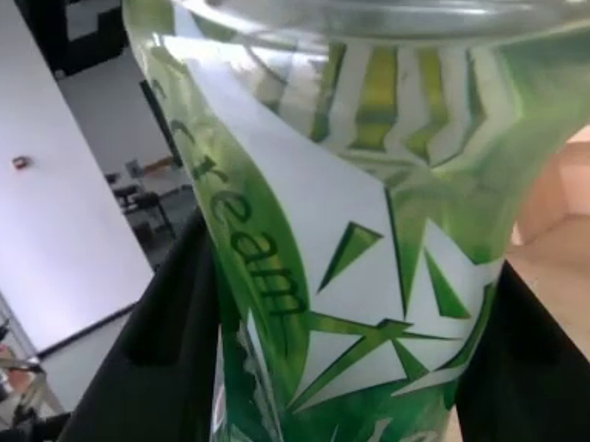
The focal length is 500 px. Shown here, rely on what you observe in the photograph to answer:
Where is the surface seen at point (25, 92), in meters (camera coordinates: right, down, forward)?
(-2.015, -0.955, 3.749)

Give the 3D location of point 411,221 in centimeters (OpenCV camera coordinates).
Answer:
(1.7, 0.0, 7.3)

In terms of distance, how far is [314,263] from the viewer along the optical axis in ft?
0.249

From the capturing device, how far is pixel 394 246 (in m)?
0.074

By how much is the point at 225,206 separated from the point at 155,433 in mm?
34

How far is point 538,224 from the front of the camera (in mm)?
745

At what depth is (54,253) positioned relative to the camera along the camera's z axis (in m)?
3.956

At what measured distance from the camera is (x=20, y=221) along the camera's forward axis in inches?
151.49

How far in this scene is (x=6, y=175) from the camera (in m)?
3.776

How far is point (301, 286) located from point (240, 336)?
22 mm

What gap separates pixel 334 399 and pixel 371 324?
0.69 inches

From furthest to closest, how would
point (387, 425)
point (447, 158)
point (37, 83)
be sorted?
point (37, 83) > point (387, 425) > point (447, 158)

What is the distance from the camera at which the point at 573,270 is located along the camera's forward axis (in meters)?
0.635

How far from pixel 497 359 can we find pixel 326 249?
35mm

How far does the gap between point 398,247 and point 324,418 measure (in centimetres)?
3.7

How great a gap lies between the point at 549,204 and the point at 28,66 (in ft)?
13.020

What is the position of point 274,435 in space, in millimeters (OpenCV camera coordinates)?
(-4, 42, 97)

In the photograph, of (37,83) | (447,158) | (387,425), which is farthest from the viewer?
(37,83)

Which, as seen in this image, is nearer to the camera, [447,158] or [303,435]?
[447,158]

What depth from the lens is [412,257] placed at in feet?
0.247

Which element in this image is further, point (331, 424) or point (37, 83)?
point (37, 83)

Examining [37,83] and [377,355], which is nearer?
[377,355]

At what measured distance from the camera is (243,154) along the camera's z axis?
0.070 m
